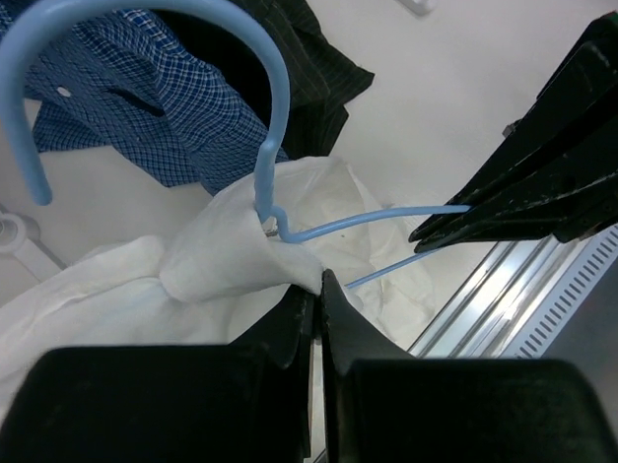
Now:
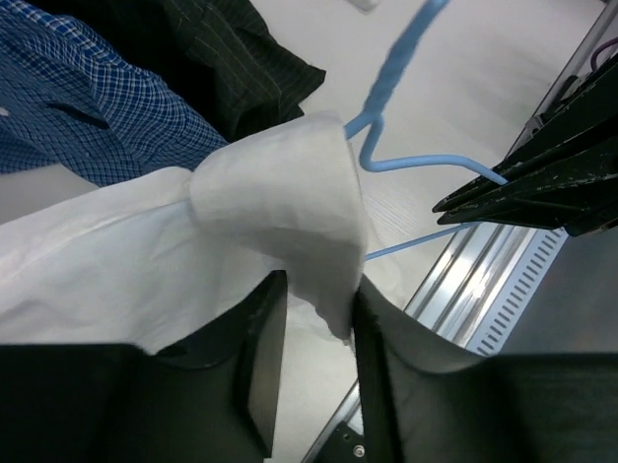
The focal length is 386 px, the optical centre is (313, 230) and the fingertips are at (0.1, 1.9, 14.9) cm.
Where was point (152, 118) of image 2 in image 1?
[208, 110]
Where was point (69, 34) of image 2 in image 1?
[144, 26]
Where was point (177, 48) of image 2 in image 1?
[240, 43]
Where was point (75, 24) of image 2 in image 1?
[150, 16]
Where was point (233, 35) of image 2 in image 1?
[292, 34]
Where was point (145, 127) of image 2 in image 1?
[199, 118]
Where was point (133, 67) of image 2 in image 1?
[198, 60]
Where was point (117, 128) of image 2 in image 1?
[173, 117]
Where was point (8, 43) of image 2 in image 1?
[84, 30]
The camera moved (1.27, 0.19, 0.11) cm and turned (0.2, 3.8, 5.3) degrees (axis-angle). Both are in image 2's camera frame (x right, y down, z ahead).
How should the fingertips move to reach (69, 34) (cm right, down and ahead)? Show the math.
Match in image 1: (144, 26)
Lens distortion: small
Corrected for the turn = (144, 26) rotated by (-0.2, -3.8, -5.3) degrees = (94, 39)
Parallax in x = 94 - 69 = 25 px
Pixels from centre = 94 - 313 = -219 px
Depth = (focal length · move right - pixels from centre · move ahead) / parallax = (386 · 1.27 - (-219) · 0.11) / 25 = (490.22 - (-24.09)) / 25 = 514.31 / 25 = 20.6 cm
Right of the camera ≈ -13.2 cm
Down from the camera ≈ -10.6 cm
Offset = (right, down, depth) - fingertips = (-13.2, -10.6, 20.6) - (0.1, 1.9, 14.9) = (-13.3, -12.5, 5.7) cm
Between the fingers? no
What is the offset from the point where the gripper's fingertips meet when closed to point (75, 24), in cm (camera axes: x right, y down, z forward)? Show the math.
Match in image 1: (150, 16)
Lens distortion: small
Corrected for the turn = (150, 16) rotated by (-0.2, -3.8, -5.3) degrees = (99, 28)
Parallax in x = 99 - 75 = 24 px
Pixels from centre = 99 - 313 = -214 px
Depth = (focal length · move right - pixels from centre · move ahead) / parallax = (386 · 1.27 - (-214) · 0.11) / 24 = (490.22 - (-23.54)) / 24 = 513.76 / 24 = 21.4 cm
Right of the camera ≈ -13.4 cm
Down from the camera ≈ -11.6 cm
Offset = (right, down, depth) - fingertips = (-13.4, -11.6, 21.4) - (0.1, 1.9, 14.9) = (-13.5, -13.5, 6.5) cm
Between the fingers? no
